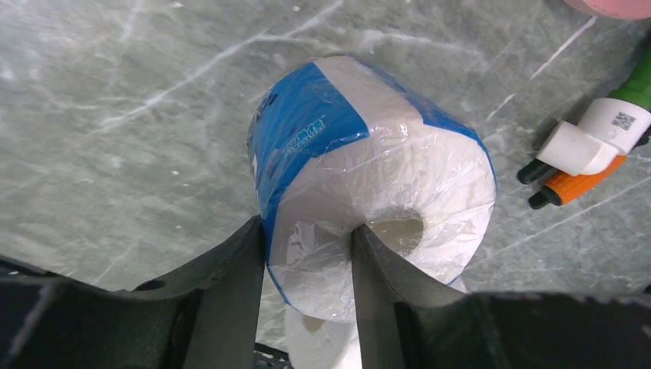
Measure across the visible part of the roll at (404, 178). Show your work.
Real size ≈ 9.5 cm
Edges: (259, 203), (491, 164)
Size in the image = √((491 − 259)² + (203 − 164)²) = 235 px
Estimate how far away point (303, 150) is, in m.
0.116
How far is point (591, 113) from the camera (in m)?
0.244
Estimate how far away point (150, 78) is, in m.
0.184
